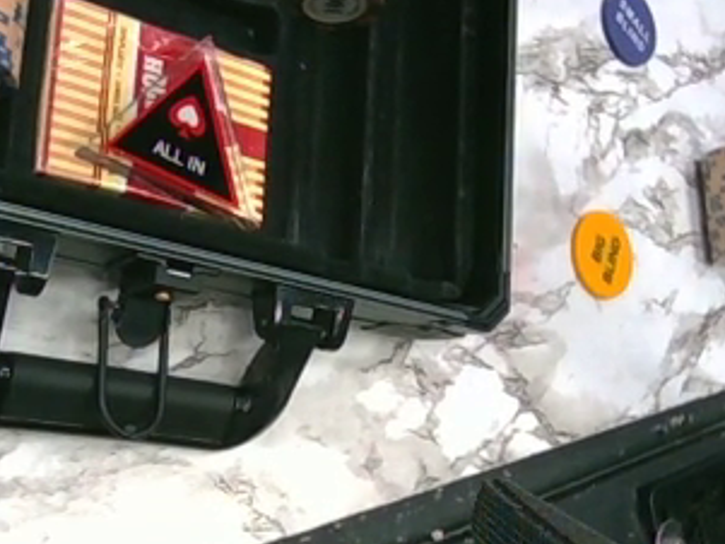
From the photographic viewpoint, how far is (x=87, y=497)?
328 mm

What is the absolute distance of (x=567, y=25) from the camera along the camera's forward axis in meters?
0.562

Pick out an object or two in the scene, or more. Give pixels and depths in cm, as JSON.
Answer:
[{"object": "triangular token", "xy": [181, 140], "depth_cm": 33.8}]

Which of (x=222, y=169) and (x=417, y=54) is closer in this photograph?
(x=222, y=169)

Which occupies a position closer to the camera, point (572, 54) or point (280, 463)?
point (280, 463)

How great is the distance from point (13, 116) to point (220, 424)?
13.2cm

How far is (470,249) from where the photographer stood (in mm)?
424

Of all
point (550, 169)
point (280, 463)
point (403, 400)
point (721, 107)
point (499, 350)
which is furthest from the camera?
point (721, 107)

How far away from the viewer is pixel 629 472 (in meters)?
0.539

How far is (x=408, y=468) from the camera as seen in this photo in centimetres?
43.1

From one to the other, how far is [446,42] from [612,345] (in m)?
0.199

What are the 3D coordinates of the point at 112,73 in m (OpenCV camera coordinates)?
(-0.088, -0.070, 0.332)

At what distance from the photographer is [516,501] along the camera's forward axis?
0.134 metres

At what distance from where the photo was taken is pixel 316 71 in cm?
41.2

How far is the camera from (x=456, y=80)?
44.2 cm

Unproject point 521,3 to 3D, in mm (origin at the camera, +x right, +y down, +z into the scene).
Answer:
(82, -141, 538)

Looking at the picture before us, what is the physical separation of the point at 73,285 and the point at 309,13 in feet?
0.523

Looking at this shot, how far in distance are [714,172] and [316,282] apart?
1.178 ft
